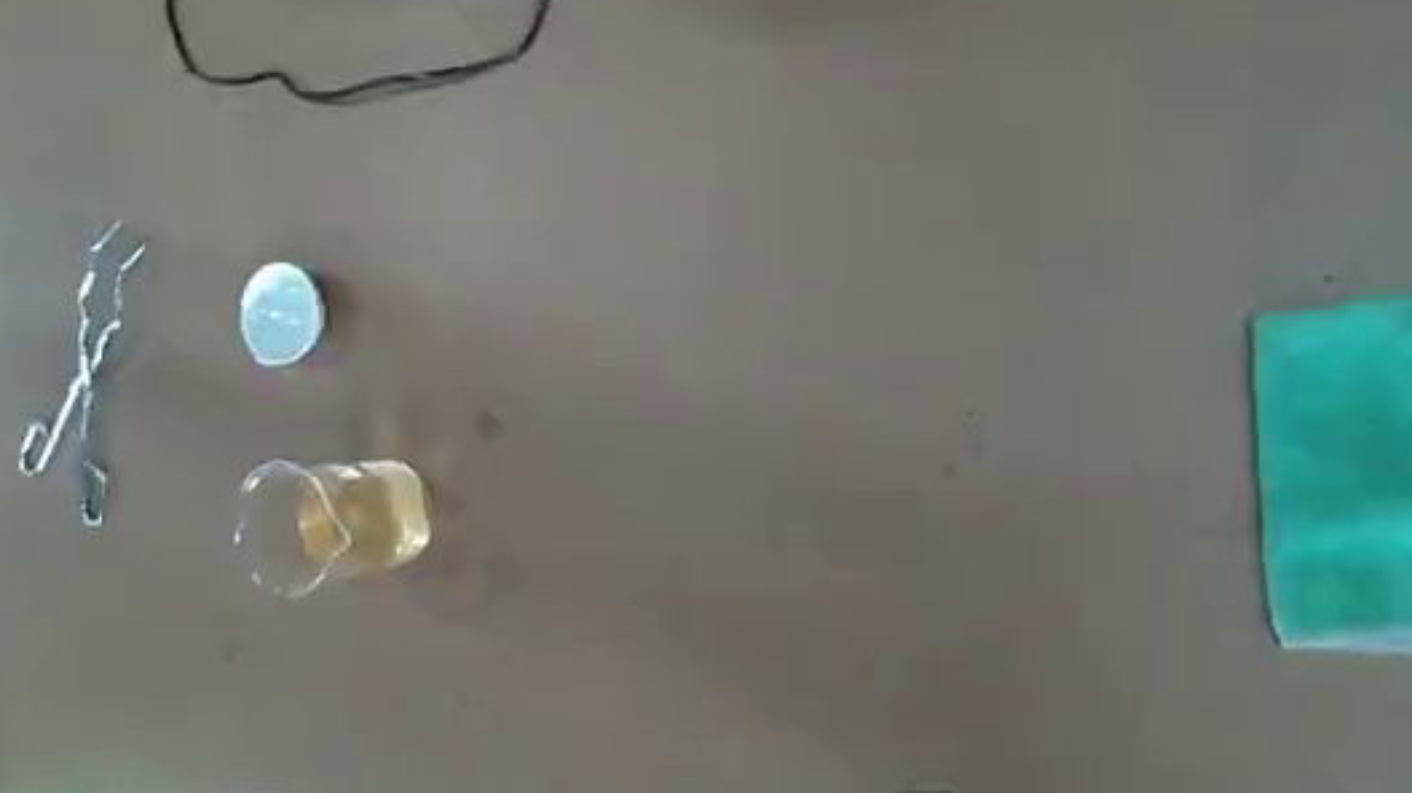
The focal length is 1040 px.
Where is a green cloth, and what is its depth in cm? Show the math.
Pixel: (1383, 395)
Edge pixels: (1385, 301), (1385, 646)
Size in pixels = 646 − 301 = 345 px
True size ≈ 14.5 cm
Depth = focal length × true size ÷ size in pixels = 1040 × 14.5 ÷ 345 = 43.7 cm
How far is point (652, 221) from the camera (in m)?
0.589
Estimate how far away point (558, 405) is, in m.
0.620
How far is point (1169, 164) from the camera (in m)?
0.472
